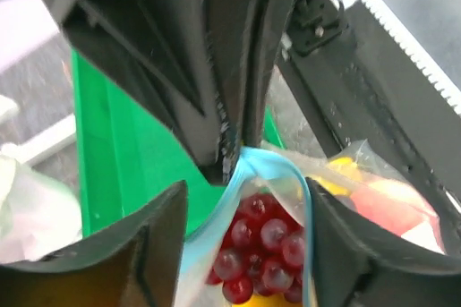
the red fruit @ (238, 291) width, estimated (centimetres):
1.4
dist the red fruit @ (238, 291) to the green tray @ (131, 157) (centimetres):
32.2
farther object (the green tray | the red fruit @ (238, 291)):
green tray
